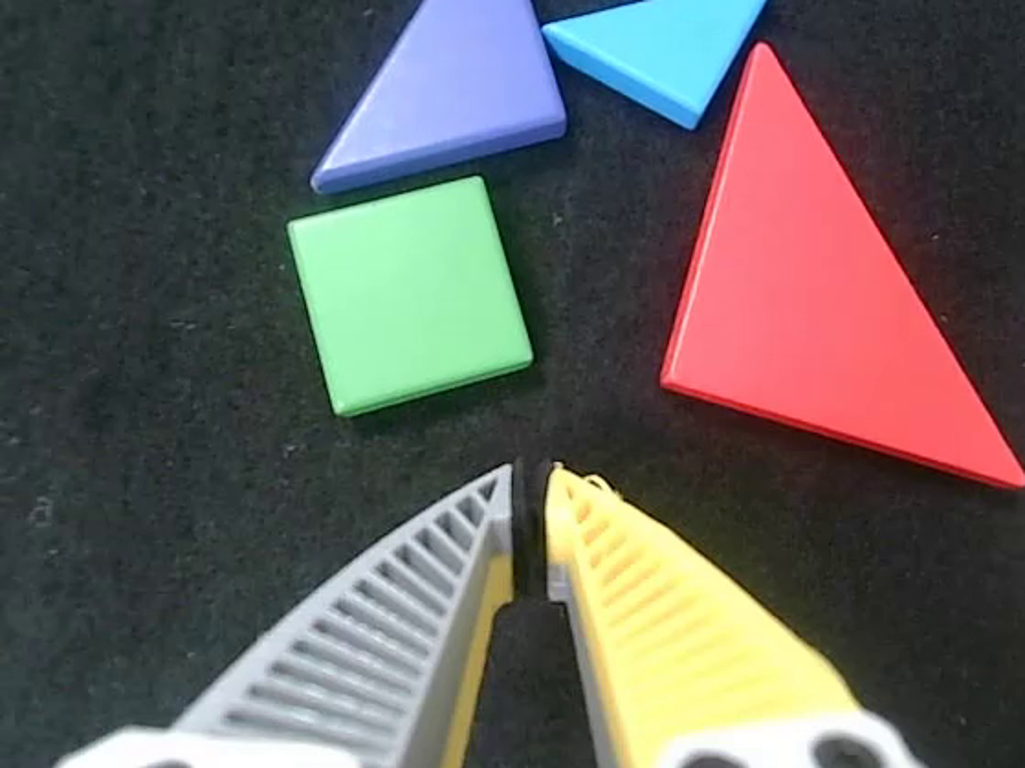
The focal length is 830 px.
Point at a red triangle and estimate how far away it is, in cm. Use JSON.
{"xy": [807, 310], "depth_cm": 16.4}
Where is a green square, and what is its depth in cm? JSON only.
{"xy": [411, 296], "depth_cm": 15.7}
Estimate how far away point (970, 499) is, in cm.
16.4
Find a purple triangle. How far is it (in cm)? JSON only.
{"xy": [461, 81], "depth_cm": 16.4}
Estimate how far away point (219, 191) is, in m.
0.173
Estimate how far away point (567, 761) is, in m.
0.154
